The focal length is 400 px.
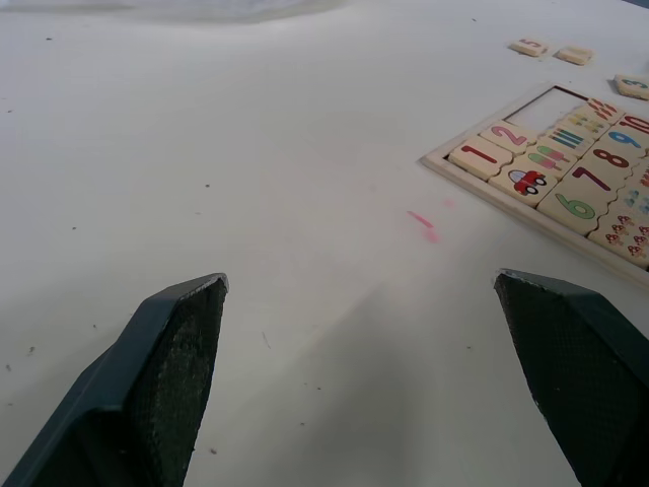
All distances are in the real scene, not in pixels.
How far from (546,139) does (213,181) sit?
0.211m

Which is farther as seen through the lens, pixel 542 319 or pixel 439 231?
pixel 439 231

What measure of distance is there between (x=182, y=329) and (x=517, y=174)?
0.209 meters

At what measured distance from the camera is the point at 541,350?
0.083m

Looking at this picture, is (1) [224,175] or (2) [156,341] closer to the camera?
(2) [156,341]

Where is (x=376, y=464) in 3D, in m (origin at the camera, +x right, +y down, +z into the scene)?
(0.015, 0.063, 0.113)

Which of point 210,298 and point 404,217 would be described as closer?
point 210,298

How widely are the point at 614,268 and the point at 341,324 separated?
0.135 m

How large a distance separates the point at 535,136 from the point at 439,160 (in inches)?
3.21

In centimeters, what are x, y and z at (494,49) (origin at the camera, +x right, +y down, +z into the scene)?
(16.6, -19.0, 38.7)

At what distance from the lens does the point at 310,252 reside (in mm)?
168

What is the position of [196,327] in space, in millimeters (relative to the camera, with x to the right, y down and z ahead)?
(-26, 17, 80)

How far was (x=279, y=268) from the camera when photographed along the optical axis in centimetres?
16.0

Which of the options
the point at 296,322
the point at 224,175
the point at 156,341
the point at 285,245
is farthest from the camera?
the point at 224,175

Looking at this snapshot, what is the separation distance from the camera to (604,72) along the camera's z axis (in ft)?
1.247

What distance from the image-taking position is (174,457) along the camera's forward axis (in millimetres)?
68

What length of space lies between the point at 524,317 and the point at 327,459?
6.7cm

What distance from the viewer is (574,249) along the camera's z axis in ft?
0.626

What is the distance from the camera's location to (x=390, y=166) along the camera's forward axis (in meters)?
0.221

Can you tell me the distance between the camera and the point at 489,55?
0.372 meters

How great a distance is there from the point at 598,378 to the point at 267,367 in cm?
9.2

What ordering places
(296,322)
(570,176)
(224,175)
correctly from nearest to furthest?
1. (296,322)
2. (224,175)
3. (570,176)

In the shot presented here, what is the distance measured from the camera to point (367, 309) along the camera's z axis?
15.1cm
